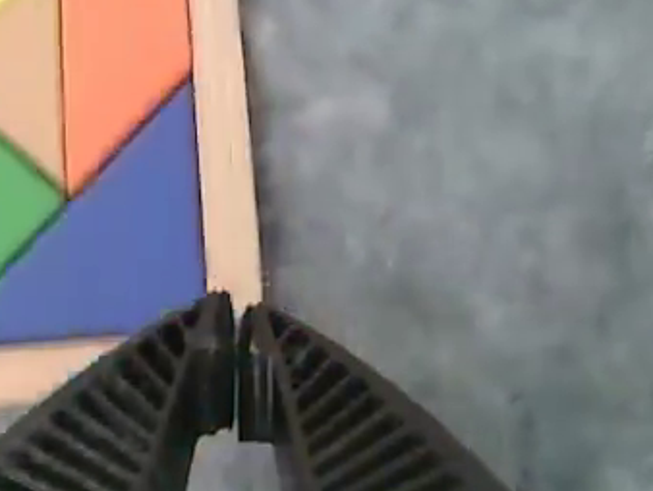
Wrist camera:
Relative to the camera, the tray at pixel (236, 70) sits at a depth of one hundred seventy-four millimetres.
Looking at pixel (368, 109) and pixel (199, 352), the camera sits closer to pixel (199, 352).
From where the picture was taken, pixel (441, 273) is about one hundred eighty millimetres away.
